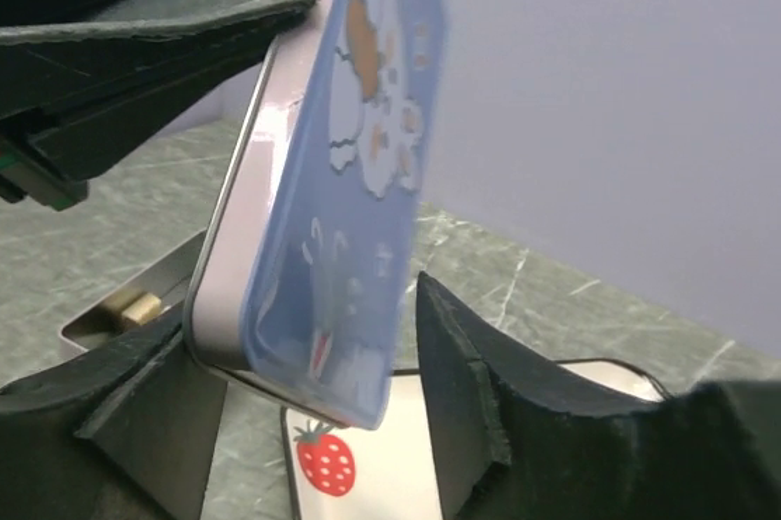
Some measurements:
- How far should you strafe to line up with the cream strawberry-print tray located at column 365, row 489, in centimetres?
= 2.1 right
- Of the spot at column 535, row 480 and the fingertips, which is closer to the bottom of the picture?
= the spot at column 535, row 480
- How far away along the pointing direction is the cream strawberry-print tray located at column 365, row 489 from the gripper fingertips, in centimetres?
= 2.2
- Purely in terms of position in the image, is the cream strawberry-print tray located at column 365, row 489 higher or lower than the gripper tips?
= lower
